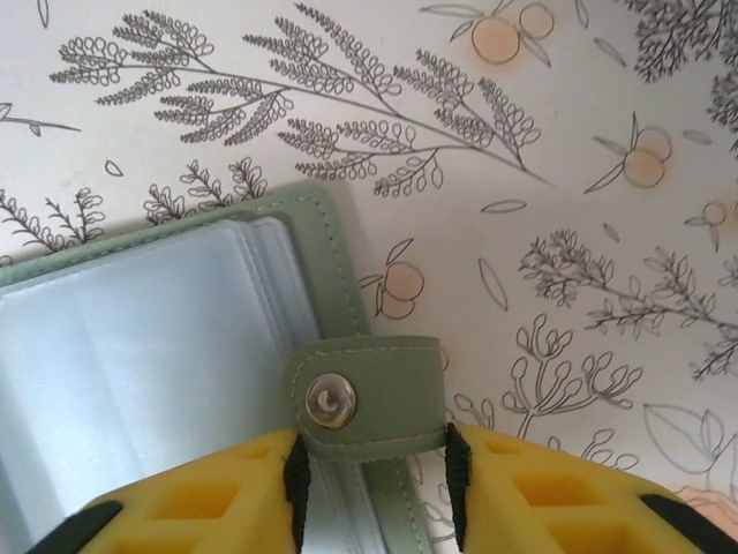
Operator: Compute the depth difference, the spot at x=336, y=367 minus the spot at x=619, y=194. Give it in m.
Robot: -0.022 metres
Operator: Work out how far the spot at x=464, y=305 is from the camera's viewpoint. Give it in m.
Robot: 0.108 metres
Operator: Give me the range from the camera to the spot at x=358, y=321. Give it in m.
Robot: 0.105 metres
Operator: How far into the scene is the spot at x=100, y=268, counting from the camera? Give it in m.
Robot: 0.098 metres
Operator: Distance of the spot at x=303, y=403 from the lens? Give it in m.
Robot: 0.088 metres
